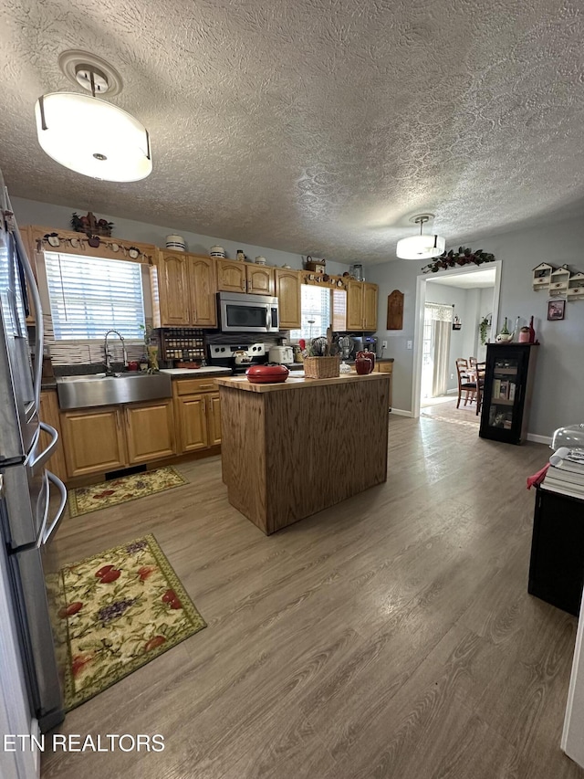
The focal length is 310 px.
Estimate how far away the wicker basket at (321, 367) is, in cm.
222.5
